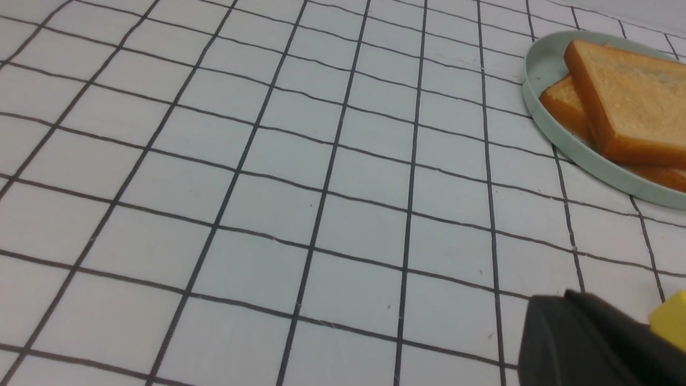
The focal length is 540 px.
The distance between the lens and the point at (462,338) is 24.3 cm.
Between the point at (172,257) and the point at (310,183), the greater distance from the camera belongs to the point at (310,183).
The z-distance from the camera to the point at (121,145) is 27.9 cm.
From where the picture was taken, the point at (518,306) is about 26.2 cm away.
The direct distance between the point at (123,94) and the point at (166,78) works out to 2.7 cm.
